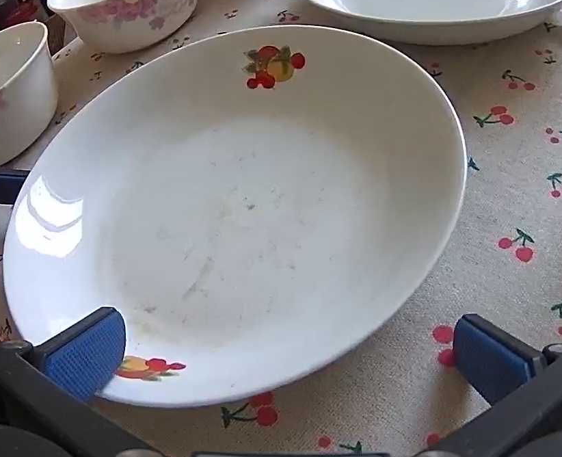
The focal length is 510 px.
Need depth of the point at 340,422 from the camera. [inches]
5.9 inches

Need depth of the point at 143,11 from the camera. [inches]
11.1 inches

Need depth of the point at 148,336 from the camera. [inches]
6.9 inches

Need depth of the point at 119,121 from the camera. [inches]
9.3 inches

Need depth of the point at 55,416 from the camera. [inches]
2.6 inches

